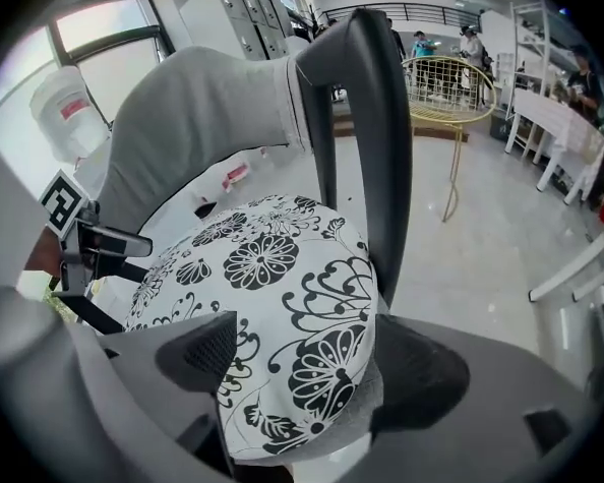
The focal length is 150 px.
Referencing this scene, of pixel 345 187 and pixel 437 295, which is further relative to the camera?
pixel 345 187

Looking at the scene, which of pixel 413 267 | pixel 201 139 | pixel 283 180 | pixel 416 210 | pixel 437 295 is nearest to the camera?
pixel 201 139

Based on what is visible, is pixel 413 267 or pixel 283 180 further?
pixel 283 180

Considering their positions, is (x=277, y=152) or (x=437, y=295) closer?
(x=437, y=295)

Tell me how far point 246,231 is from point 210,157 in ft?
0.667

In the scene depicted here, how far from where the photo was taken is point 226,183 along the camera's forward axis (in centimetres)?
104.7

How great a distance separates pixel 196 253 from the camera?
7.58 inches

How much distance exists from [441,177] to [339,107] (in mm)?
1833

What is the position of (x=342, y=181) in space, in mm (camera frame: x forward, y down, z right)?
(1002, -414, 276)

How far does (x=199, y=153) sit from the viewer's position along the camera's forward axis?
0.257 m

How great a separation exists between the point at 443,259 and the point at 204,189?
141.3 cm

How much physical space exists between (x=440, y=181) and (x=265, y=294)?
1181 mm

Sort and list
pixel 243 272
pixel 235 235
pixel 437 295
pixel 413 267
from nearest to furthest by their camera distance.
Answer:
pixel 243 272 → pixel 235 235 → pixel 437 295 → pixel 413 267

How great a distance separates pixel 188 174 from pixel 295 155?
4.440 ft

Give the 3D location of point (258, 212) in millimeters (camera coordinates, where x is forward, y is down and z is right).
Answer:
(242, -48, -70)

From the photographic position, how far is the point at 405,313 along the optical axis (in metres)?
0.435

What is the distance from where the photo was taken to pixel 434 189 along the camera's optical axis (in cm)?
72.2

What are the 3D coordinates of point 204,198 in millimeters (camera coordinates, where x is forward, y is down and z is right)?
(975, -305, -692)

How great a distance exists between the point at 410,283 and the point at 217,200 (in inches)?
46.62

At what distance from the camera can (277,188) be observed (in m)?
1.146

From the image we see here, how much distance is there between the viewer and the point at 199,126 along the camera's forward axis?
0.730 feet

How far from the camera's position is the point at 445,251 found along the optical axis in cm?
50.2

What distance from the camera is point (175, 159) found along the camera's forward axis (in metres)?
0.254
